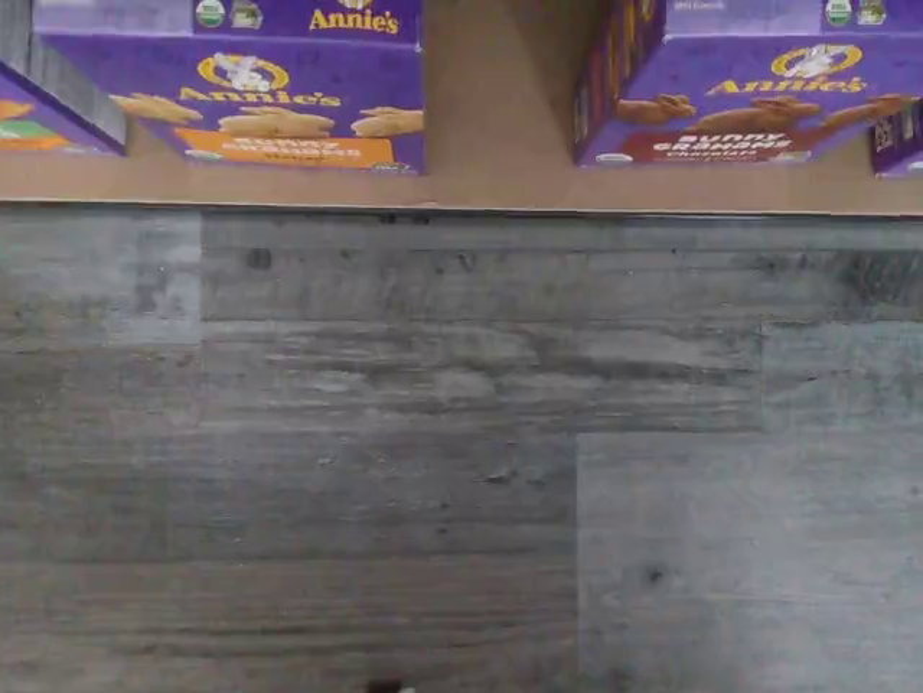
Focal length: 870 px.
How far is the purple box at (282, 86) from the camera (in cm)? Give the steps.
Physical span ~ 13.4 cm
Endpoints: (101, 86), (423, 86)
Span in pixels = 423 - 101 = 322 px
Distance = focal length * physical span / span in pixels = 870 * 13.4 / 322 = 36.2 cm
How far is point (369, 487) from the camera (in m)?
0.574
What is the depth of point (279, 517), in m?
0.571
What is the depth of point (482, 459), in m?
0.578
